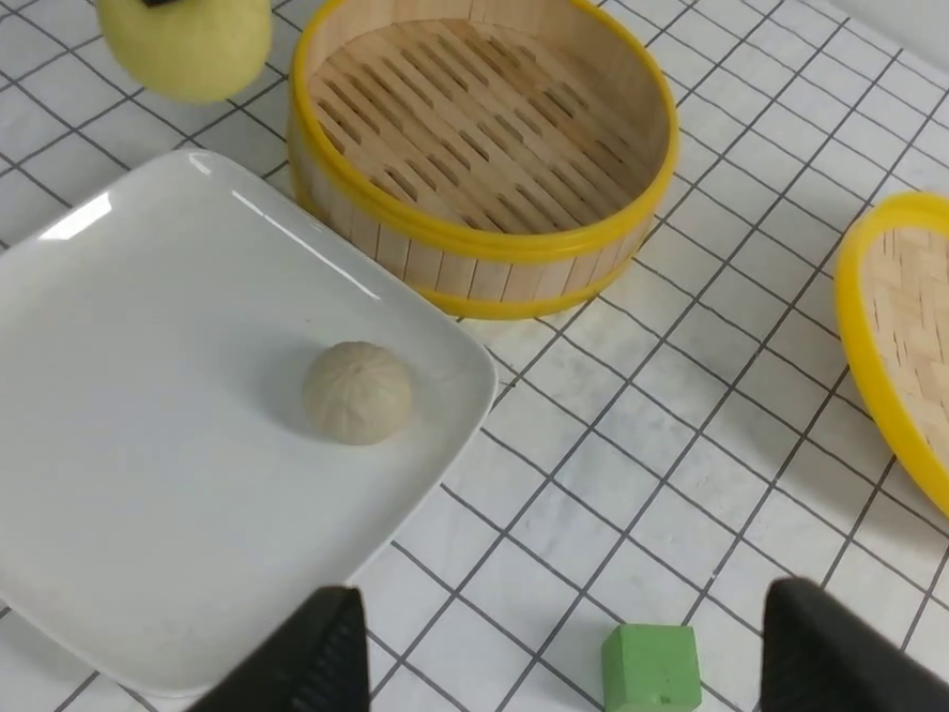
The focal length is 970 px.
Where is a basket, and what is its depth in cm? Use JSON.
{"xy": [486, 119], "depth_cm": 59.1}
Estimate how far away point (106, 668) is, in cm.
39.4
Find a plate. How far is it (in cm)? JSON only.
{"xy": [67, 410], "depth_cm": 46.1}
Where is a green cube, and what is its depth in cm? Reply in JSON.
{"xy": [653, 681], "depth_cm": 41.6}
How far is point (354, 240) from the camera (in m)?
0.527
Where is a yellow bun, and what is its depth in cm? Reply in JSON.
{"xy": [186, 44], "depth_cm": 36.2}
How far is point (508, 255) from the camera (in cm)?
50.0
